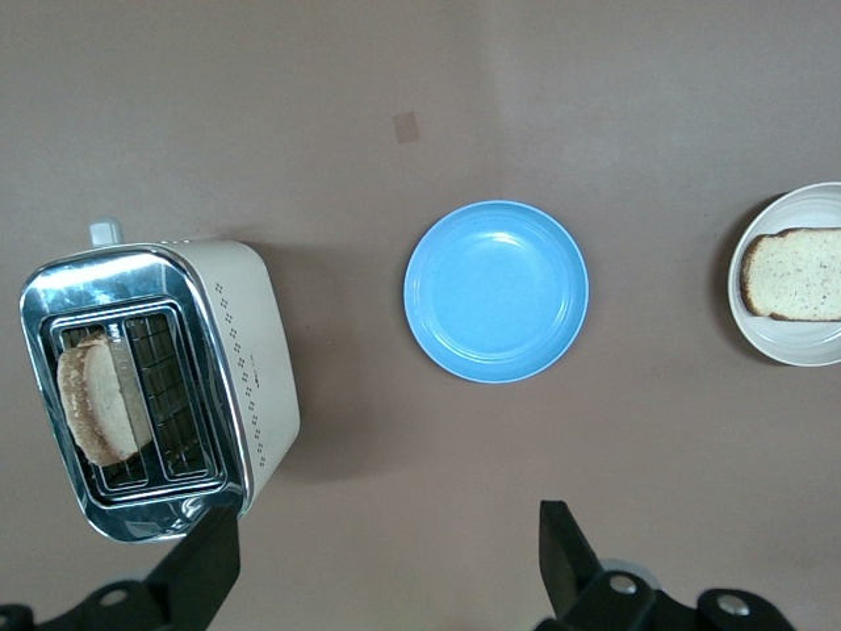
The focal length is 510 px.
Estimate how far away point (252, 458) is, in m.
0.437
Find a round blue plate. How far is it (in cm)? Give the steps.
Pixel: (494, 289)
Edge pixels: (404, 291), (588, 291)
Size in pixels = 588 - 404 = 184 px
Physical size: about 20.1 cm
Distance = focal length * physical size / size in pixels = 510 * 20.1 / 184 = 55.7 cm
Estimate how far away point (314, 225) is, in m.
0.564
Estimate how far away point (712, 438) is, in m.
0.602
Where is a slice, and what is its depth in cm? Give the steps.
Pixel: (790, 266)
Edge pixels: (791, 229), (791, 320)
Size in pixels = 320 - 229 = 91 px
Physical size: about 9.9 cm
Distance = focal length * physical size / size in pixels = 510 * 9.9 / 91 = 55.5 cm
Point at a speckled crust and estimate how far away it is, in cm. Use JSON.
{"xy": [790, 230], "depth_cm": 54.9}
